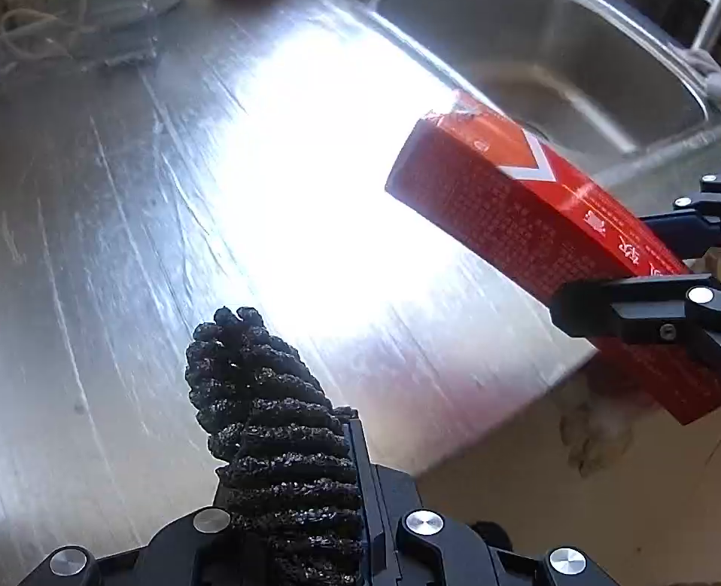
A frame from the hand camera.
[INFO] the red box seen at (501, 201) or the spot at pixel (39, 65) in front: red box seen at (501, 201)
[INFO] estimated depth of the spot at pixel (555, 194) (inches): 6
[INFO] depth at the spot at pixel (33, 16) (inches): 11
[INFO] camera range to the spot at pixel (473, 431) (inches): 9
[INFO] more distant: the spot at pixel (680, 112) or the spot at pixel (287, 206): spot at pixel (680, 112)
